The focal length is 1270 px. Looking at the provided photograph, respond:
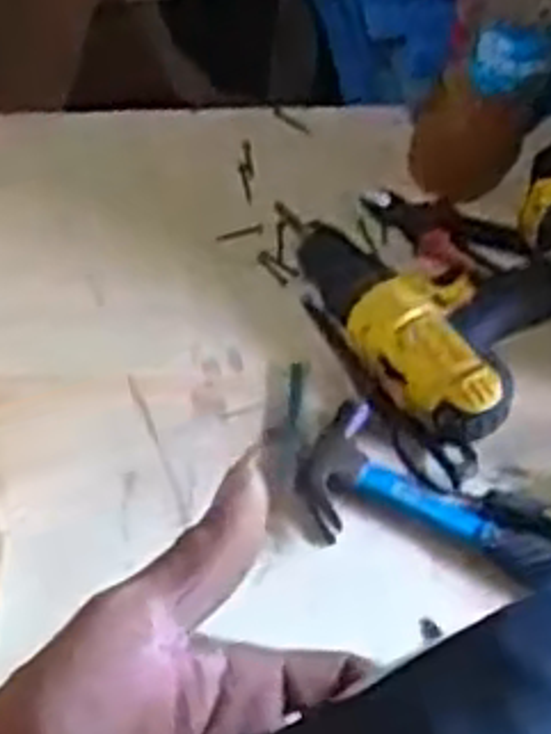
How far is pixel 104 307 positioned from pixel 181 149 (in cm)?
16.4

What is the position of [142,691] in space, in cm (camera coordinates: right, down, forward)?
(-3.7, 9.1, 34.9)

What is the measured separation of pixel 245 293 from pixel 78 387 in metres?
0.154

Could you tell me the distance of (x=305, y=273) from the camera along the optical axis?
0.979 m

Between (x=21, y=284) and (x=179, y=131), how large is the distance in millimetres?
194

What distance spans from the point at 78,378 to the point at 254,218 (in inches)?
8.10

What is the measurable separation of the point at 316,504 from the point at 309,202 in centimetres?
27.6

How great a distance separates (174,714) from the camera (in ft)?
1.174

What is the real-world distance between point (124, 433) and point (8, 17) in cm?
77.3

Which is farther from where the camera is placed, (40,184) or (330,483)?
(40,184)

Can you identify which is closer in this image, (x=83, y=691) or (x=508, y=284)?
(x=83, y=691)

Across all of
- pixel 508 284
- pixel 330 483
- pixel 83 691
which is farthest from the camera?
pixel 508 284

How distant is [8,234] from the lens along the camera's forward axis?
0.965 m

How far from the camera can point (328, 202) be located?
3.374 ft

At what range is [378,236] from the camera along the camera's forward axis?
101.6 centimetres

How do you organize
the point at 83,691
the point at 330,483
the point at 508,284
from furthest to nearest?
1. the point at 508,284
2. the point at 330,483
3. the point at 83,691

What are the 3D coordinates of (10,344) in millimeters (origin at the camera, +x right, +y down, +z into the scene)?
(-187, -16, 896)

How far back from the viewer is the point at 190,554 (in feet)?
1.192

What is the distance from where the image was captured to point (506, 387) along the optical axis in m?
0.889

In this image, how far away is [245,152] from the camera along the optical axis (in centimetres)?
103.2

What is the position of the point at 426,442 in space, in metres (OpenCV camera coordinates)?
(0.102, 0.053, 0.890)

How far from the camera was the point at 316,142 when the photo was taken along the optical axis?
105.4 centimetres

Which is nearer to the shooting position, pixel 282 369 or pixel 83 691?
pixel 83 691
